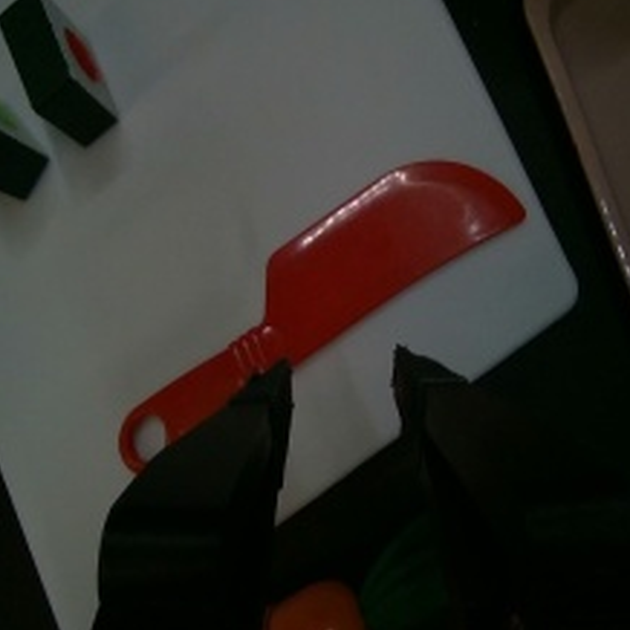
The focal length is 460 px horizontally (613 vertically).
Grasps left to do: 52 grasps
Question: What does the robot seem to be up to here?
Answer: Reaching for a red toy knife

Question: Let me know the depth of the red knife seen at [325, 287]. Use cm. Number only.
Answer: 19.8

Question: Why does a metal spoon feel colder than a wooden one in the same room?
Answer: Metal conducts heat away from your hand faster than wood does.

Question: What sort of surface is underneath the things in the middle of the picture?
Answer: They are on a flat white board with rounded corners, which lies on a dark surface.

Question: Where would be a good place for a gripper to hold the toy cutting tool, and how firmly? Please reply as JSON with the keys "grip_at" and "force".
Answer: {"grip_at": "the handle", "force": "gentle but secure"}

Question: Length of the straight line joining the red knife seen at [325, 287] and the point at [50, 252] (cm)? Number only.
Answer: 13.5

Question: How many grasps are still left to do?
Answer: 52 grasps

